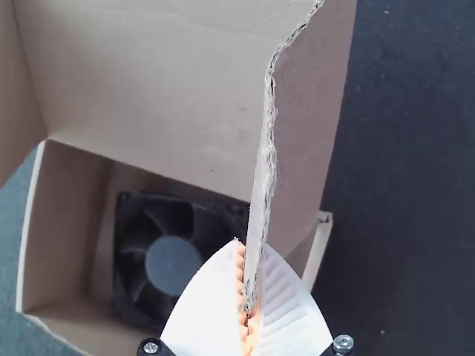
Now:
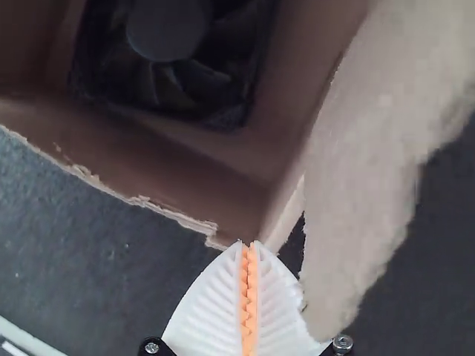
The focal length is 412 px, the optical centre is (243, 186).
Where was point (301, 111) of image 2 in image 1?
hidden
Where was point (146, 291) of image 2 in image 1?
out of view
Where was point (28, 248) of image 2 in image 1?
out of view
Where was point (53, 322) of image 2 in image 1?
out of view
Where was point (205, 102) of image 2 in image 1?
hidden
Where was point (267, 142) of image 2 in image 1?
hidden
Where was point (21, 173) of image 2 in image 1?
out of view
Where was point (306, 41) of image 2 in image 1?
hidden
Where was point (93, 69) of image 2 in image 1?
[127, 299]
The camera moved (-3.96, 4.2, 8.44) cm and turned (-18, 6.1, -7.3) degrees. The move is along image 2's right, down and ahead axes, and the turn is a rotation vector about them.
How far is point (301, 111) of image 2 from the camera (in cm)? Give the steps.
Match in image 1: hidden, so can't triangulate
Depth: about 20.9 cm
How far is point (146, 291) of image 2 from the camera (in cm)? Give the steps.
Match in image 1: out of view, so can't triangulate
Depth: about 24.9 cm
